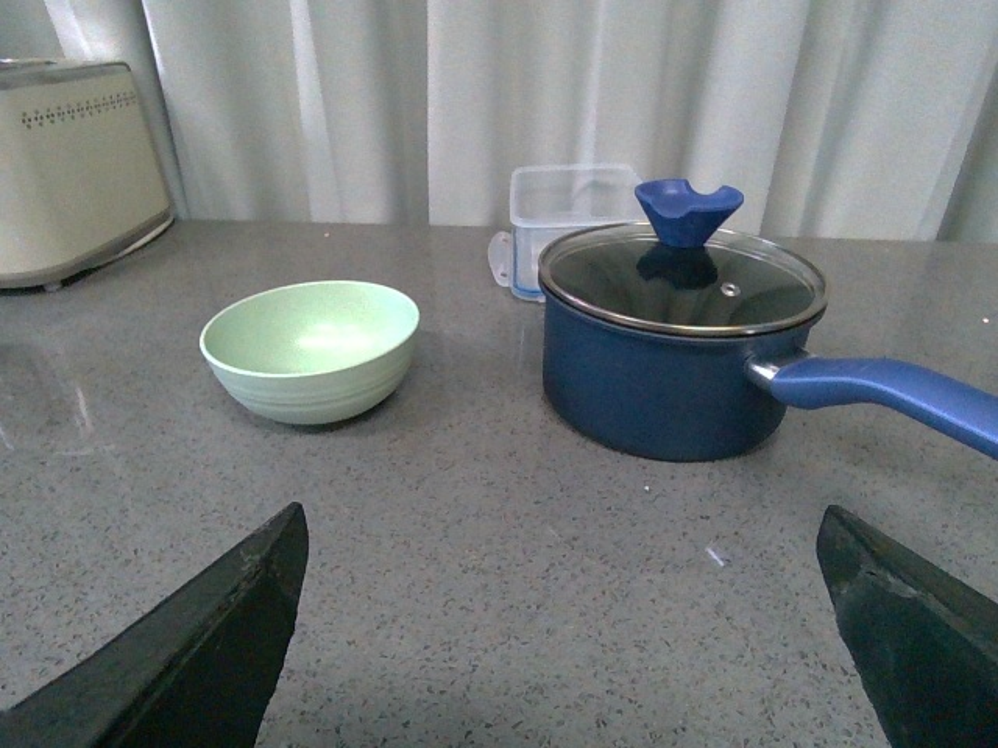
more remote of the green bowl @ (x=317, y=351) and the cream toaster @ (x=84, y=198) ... The cream toaster
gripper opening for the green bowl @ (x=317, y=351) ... 12 cm
